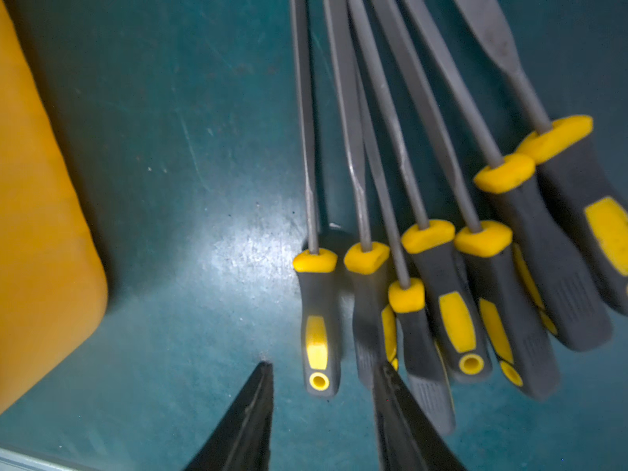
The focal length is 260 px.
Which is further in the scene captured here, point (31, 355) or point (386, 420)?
point (31, 355)

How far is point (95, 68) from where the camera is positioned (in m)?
0.101

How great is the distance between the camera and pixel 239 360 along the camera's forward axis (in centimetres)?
14.0

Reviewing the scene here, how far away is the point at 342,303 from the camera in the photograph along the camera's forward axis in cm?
11.6

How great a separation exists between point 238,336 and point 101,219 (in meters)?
0.085

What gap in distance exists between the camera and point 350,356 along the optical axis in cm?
12.5

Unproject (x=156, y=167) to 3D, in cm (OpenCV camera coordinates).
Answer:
(-6.7, -2.7, 11.1)

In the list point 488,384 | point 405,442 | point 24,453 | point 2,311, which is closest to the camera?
point 405,442

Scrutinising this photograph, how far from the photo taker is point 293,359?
0.133m

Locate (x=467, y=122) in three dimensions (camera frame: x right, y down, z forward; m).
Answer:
(0.047, -0.032, 0.081)

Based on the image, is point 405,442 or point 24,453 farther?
point 24,453

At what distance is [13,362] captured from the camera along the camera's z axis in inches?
3.65

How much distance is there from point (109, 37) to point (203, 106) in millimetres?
41

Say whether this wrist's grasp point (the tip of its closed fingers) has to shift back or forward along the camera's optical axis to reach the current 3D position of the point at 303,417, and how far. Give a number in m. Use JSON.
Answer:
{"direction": "forward", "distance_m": 0.050}

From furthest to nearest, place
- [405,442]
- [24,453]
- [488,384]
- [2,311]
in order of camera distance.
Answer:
[24,453] > [488,384] > [2,311] > [405,442]

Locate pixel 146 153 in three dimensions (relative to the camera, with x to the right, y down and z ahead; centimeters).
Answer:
(-7.0, -3.2, 10.9)

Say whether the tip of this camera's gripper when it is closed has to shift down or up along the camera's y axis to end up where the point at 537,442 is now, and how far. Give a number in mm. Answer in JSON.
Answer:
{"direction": "down", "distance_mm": 38}

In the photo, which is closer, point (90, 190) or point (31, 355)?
point (31, 355)

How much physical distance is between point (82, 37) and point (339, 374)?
6.35 inches

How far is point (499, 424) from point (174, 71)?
19.5 centimetres

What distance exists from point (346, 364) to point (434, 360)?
4.4cm

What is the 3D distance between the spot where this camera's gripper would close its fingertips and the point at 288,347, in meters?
0.037

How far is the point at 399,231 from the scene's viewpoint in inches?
3.94

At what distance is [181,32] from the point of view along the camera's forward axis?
0.091 meters

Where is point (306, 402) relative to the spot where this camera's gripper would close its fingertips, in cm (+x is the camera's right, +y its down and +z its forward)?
(-0.3, 3.3, 4.5)

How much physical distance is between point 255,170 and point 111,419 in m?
0.202

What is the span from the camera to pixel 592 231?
3.02 inches
